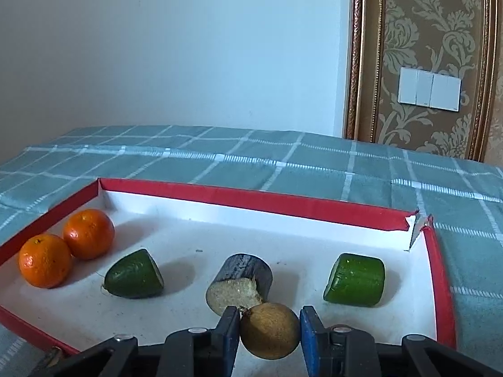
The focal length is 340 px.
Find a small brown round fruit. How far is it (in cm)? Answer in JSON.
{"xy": [270, 331], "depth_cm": 12.7}
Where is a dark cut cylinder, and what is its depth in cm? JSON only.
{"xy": [240, 284], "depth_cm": 18.6}
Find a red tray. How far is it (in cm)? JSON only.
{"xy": [263, 200], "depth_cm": 28.5}
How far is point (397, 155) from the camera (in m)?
0.500
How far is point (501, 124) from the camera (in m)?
0.774
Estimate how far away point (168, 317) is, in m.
0.204
